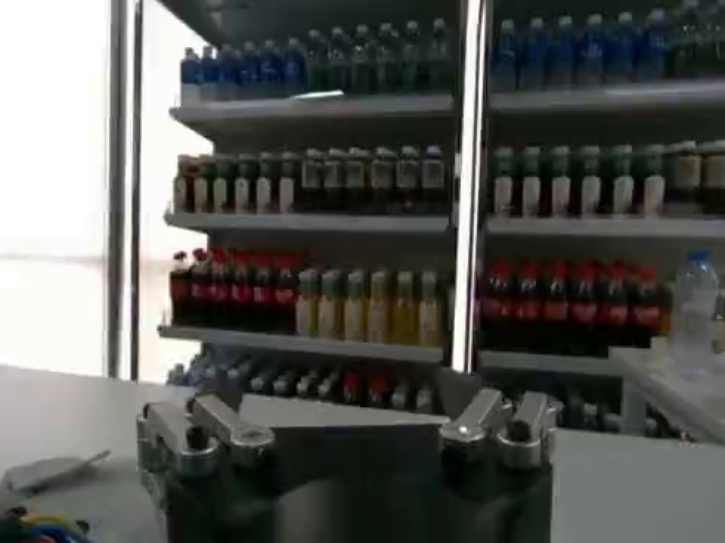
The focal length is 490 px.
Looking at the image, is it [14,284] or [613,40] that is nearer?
[613,40]

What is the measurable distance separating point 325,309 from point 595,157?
829 millimetres

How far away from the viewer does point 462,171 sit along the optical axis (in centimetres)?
121.1

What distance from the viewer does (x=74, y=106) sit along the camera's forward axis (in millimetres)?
2306

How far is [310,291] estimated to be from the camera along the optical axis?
1.445m

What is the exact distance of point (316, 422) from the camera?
58.3 cm

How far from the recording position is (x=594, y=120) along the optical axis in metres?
1.421

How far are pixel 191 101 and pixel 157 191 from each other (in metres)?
0.778

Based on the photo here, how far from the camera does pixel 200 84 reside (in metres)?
1.564

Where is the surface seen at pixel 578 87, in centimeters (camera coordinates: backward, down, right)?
(-136.7, -49.7, 58.1)

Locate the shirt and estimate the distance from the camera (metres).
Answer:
(46, 475), 0.396 metres

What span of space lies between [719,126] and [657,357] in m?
0.854

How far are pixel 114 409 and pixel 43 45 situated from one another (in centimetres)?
250.5

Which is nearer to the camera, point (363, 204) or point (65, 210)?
point (363, 204)

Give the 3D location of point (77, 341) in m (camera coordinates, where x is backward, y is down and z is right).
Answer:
(-2.364, 0.353, -1.440)

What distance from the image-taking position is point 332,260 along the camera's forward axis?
1.751m

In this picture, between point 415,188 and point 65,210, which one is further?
point 65,210

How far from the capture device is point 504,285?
4.380 feet
